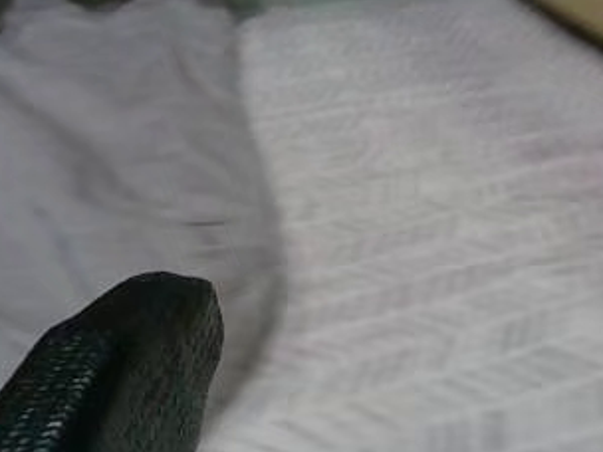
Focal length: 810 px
depth of the chevron-patterned sheet seen at column 494, row 256 (meters):
0.60
nearer item, the spot at pixel column 26, row 391 vs the spot at pixel column 574, row 244:
spot at pixel column 26, row 391
the spot at pixel column 171, row 445 z-depth (meters):
0.09
